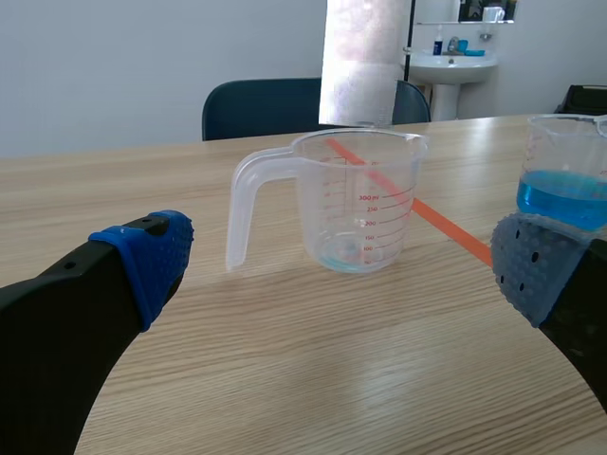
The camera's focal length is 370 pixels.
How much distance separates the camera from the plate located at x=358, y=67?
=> Around 0.21 metres
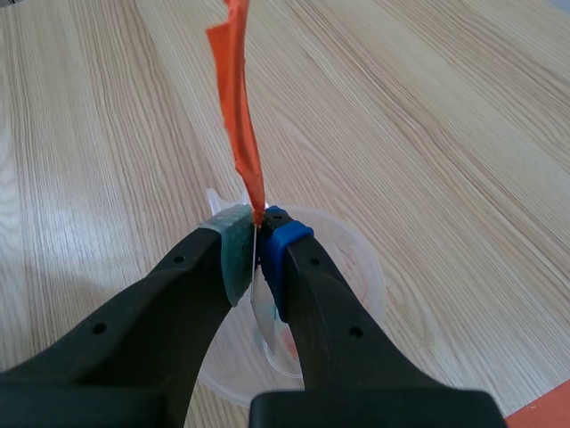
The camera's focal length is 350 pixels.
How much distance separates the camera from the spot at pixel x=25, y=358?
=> Around 0.24 metres
